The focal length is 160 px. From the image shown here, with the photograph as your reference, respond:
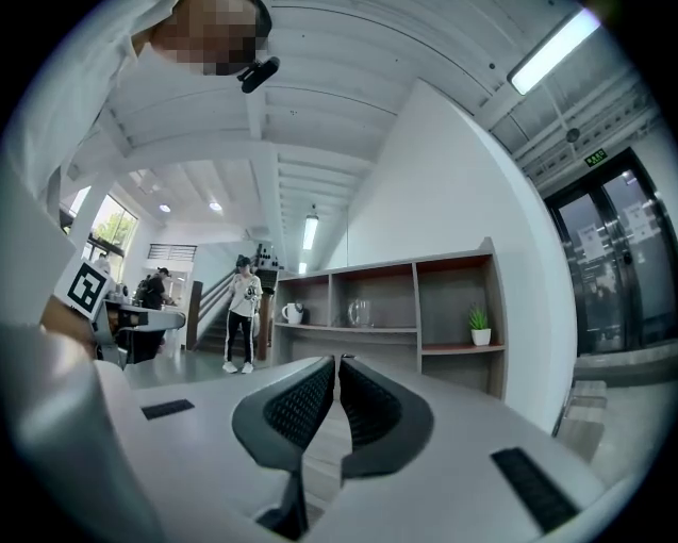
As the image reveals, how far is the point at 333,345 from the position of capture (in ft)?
2.217

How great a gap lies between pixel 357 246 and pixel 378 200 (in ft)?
2.139

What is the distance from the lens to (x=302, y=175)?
6.534 feet

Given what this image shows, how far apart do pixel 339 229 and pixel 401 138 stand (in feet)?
6.709

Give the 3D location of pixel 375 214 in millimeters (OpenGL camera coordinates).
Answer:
(363, 574, -1554)

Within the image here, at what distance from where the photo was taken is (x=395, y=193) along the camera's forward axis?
120.4cm

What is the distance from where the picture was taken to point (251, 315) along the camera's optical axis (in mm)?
2068

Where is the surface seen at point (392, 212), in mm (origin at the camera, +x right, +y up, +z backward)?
(435, 486, -1245)

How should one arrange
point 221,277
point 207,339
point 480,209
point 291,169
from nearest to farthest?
1. point 480,209
2. point 291,169
3. point 207,339
4. point 221,277

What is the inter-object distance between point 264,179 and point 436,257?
211.3cm

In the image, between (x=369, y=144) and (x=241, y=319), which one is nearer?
(x=369, y=144)

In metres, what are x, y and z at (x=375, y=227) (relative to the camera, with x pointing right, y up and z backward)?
(0.356, 0.436, -1.538)

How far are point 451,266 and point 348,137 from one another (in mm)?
1747

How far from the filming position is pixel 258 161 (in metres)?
1.473

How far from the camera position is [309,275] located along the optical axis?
687 millimetres

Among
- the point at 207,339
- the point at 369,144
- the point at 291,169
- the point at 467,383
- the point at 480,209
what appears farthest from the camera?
the point at 207,339

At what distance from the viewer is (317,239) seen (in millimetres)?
3661

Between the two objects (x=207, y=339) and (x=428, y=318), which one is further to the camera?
(x=207, y=339)

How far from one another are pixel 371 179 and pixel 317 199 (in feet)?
3.507

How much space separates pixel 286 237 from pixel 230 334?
241.9 centimetres

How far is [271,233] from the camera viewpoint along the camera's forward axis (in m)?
3.066

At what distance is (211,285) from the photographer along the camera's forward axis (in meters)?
3.023

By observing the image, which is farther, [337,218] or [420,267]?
[337,218]
